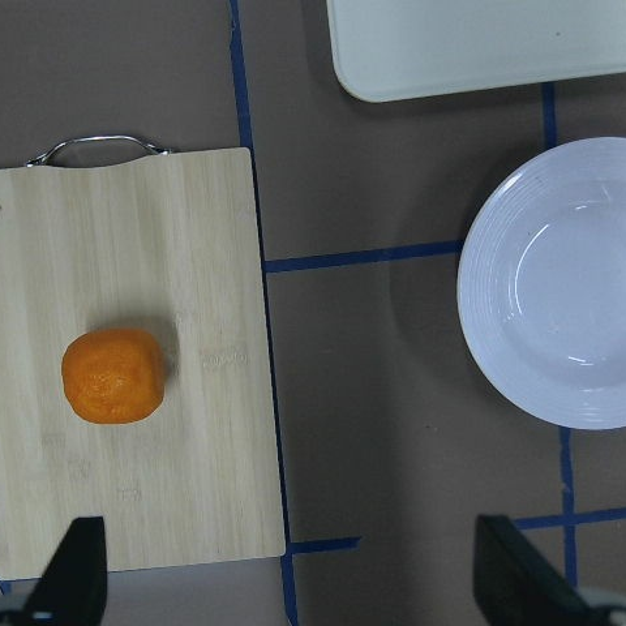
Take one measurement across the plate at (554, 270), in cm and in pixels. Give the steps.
Actual size ~ 20.7 cm
Edges: (554, 149), (554, 423)
Apparent size = 423 - 149 = 274 px
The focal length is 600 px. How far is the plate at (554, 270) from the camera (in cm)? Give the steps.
Distance = focal length * actual size / apparent size = 600 * 20.7 / 274 = 45.3 cm
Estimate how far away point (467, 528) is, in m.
0.51
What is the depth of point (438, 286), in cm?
49.0
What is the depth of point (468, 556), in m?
0.51
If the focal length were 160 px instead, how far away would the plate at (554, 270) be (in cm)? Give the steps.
Distance = focal length * actual size / apparent size = 160 * 20.7 / 274 = 12.1 cm
